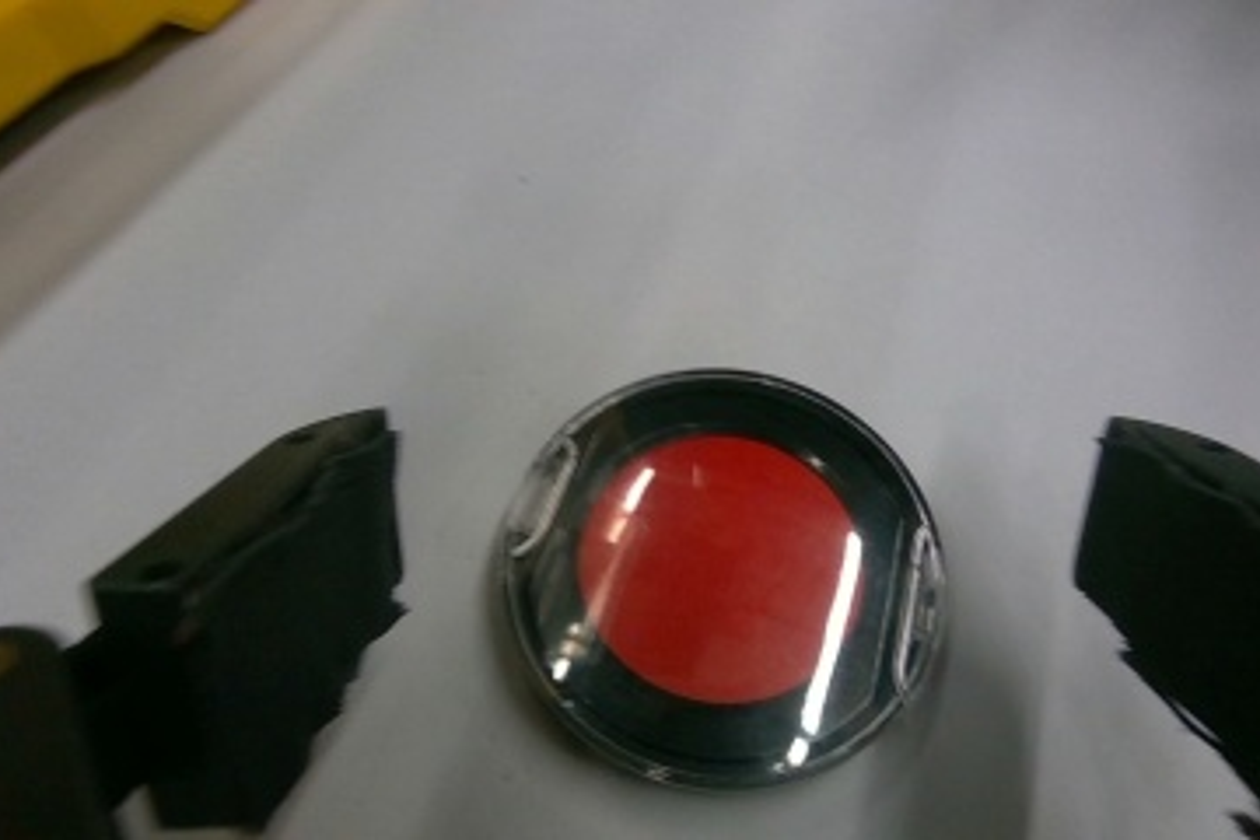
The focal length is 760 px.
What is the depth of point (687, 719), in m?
0.094
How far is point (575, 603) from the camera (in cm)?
10.0
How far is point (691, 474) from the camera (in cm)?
11.1
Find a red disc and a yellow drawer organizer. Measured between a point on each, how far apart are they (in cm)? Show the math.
Red disc: at (715, 561), depth: about 10.4 cm
Yellow drawer organizer: at (5, 43), depth: about 14.5 cm
Offset in the image plane: about 16.2 cm
Depth offset = 14.5 - 10.4 = 4.1 cm
Distance = sqrt(offset in the image plane^2 + depth offset^2) = sqrt(16.2^2 + 4.1^2) = 16.7 cm
